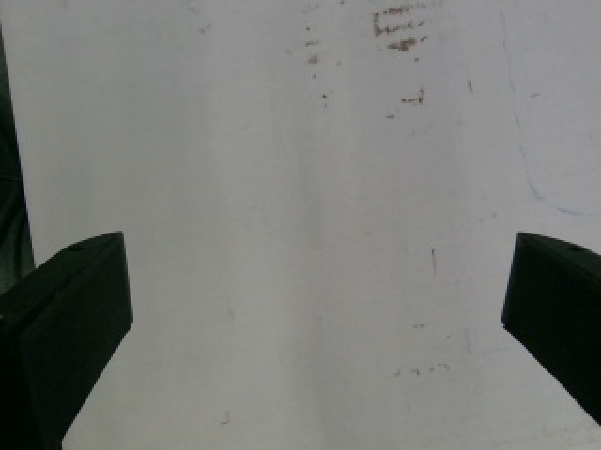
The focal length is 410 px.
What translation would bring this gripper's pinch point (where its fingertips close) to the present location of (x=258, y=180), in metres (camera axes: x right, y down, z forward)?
(-0.028, -0.033, 0.131)

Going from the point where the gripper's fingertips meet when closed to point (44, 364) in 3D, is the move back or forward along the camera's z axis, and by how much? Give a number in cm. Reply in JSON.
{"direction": "back", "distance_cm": 5.1}

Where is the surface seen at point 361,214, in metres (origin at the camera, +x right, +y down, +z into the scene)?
(0.036, -0.006, 0.246)

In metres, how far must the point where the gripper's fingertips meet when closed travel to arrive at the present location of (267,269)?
0.134

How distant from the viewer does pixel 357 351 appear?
0.804ft

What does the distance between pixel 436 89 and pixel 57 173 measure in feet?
0.767

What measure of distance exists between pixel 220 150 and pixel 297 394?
0.501 ft

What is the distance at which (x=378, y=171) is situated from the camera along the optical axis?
24.7cm

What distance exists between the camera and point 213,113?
242mm

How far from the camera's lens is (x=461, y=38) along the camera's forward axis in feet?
0.818

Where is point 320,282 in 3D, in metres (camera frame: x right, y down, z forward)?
(0.011, 0.034, 0.245)

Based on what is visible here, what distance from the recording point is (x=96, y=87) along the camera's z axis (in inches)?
9.41

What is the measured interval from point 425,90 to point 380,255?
103mm

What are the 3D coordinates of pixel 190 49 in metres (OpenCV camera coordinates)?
(-0.066, -0.106, 0.242)

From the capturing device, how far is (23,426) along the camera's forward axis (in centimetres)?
6.0

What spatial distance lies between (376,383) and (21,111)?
0.883 feet

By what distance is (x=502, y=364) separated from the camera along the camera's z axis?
249 millimetres

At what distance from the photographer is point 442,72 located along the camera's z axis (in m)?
0.249

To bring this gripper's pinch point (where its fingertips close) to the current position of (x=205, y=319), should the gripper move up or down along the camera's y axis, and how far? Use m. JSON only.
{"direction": "down", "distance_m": 0.050}

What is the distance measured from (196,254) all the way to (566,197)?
0.224m

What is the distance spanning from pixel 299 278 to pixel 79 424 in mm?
159

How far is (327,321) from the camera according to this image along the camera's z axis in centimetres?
24.5
